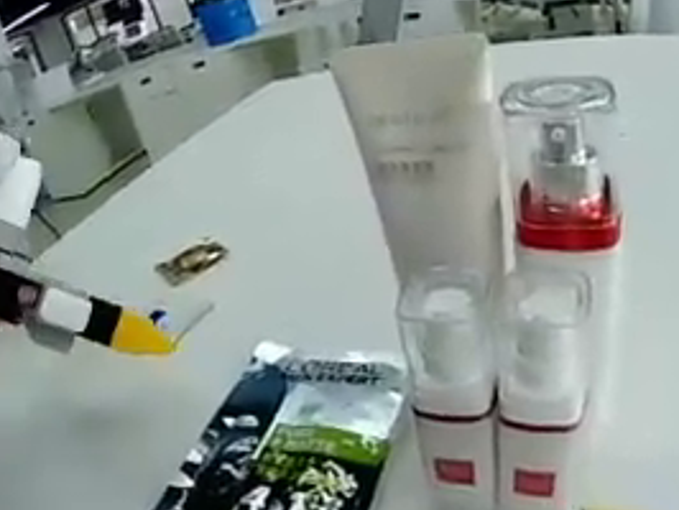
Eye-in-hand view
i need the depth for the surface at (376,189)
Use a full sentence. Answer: The surface at (376,189) sits 201 mm from the camera.
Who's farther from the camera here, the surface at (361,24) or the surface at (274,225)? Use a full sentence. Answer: Of the surface at (361,24) and the surface at (274,225), the one sitting further away is the surface at (361,24).
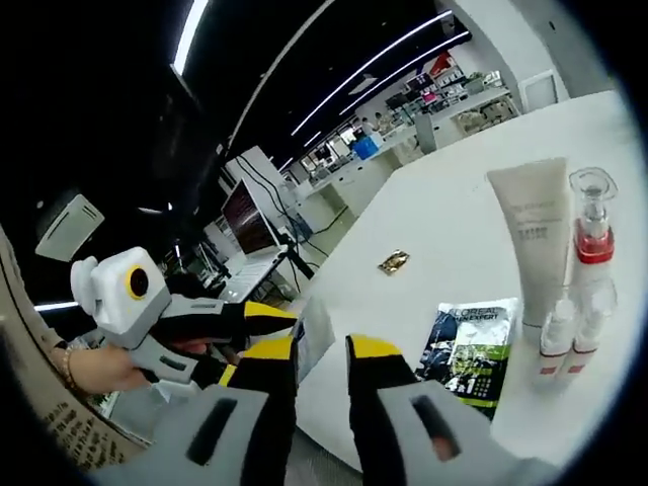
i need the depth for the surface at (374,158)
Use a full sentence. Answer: The surface at (374,158) sits 2536 mm from the camera.
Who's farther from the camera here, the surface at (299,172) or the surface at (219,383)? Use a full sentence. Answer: Of the surface at (299,172) and the surface at (219,383), the one sitting further away is the surface at (299,172).
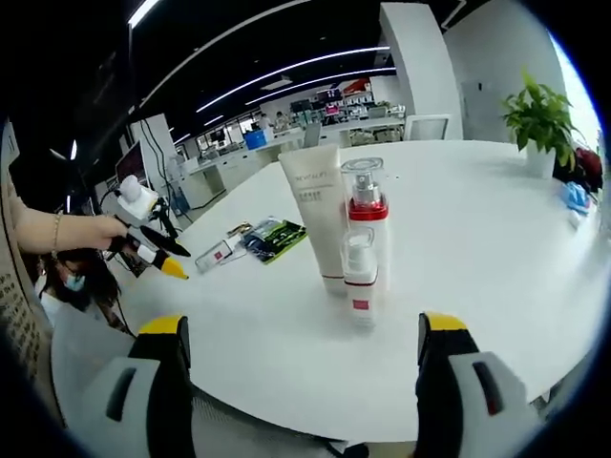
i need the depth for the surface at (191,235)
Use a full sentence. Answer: The surface at (191,235) sits 589 mm from the camera.
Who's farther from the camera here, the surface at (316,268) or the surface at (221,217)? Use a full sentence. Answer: Of the surface at (316,268) and the surface at (221,217), the one sitting further away is the surface at (221,217).
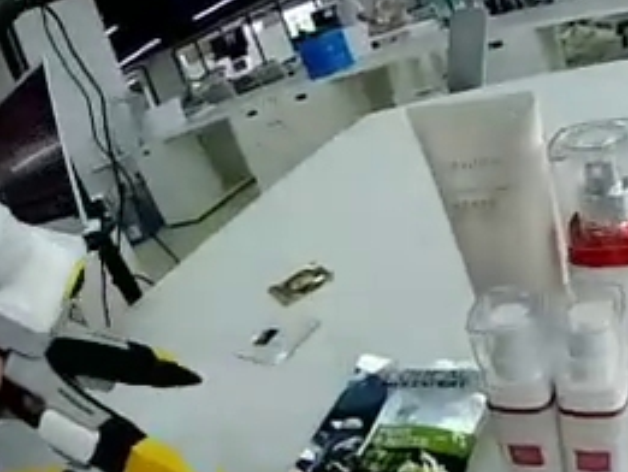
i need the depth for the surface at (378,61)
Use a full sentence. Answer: The surface at (378,61) sits 2689 mm from the camera.
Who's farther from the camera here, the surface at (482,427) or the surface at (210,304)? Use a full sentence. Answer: Of the surface at (482,427) and the surface at (210,304), the one sitting further away is the surface at (210,304).
